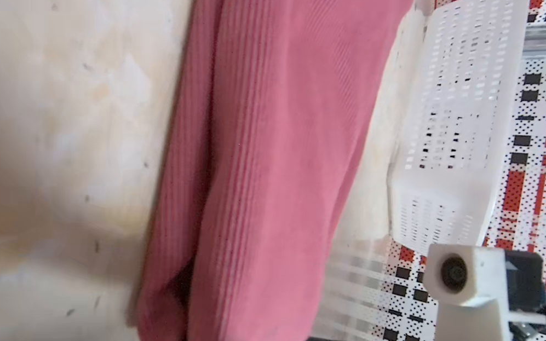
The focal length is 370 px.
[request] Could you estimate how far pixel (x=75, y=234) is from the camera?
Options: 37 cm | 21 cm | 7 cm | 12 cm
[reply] 7 cm
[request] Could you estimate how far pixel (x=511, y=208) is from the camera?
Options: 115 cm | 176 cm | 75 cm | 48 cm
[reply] 75 cm
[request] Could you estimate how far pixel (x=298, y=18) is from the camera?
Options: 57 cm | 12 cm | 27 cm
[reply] 12 cm
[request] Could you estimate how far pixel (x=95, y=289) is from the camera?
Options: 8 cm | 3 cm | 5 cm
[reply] 8 cm
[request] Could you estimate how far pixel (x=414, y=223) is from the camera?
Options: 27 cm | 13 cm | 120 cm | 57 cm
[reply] 57 cm
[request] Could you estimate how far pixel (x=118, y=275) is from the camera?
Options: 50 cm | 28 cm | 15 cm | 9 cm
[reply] 9 cm
